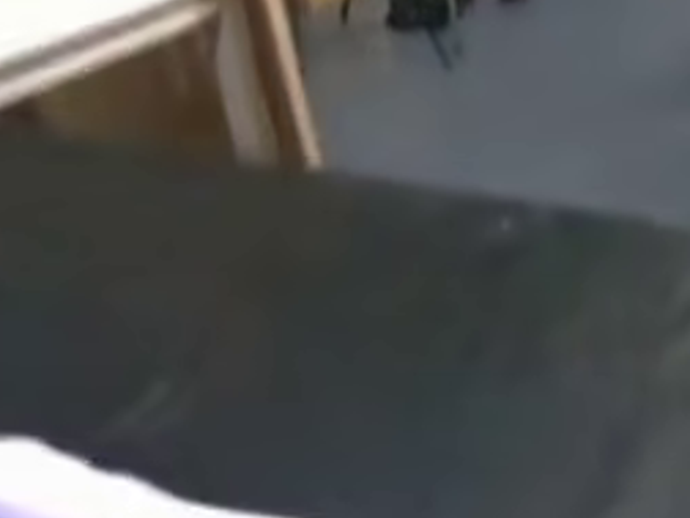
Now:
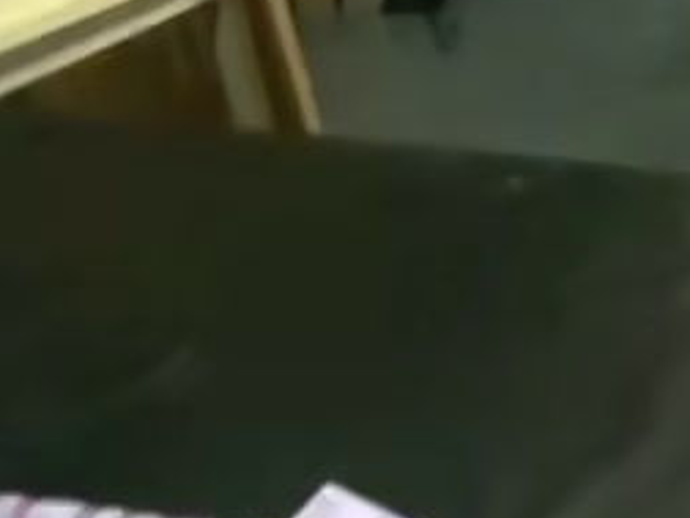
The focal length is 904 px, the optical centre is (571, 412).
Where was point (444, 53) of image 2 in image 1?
[447, 72]
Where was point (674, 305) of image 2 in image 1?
[660, 363]
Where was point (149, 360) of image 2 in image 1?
[126, 396]
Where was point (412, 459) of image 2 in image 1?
[387, 514]
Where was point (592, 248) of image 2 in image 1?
[580, 299]
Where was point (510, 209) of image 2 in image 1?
[500, 254]
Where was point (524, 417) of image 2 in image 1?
[502, 475]
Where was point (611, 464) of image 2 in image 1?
out of view
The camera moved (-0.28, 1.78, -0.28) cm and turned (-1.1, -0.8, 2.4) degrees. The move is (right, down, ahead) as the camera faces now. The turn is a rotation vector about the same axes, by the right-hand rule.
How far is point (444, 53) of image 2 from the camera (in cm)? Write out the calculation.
Match in image 1: (447, 72)
Lens distortion: small
Without the rotation = (447, 72) rotated by (1.1, 0.8, -2.4) degrees = (444, 58)
Shift in y = 58 − 53 = 5 px, too small to triangulate
Depth by eye ≈ 319.4 cm
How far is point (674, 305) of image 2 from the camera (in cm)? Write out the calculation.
Match in image 1: (660, 363)
Lens distortion: small
Without the rotation = (660, 363) rotated by (1.1, 0.8, -2.4) degrees = (670, 342)
Shift in y = 342 − 305 = 37 px
Pixels from centre = 342 − 412 = -70 px
Depth = (focal length × move down − pixels from centre × move ahead) ÷ shift = (904 × 1.78 − (-70) × (-0.28)) ÷ 37 = (1609.12 − 19.6) ÷ 37 = 1589.52 ÷ 37 = 43.0 cm
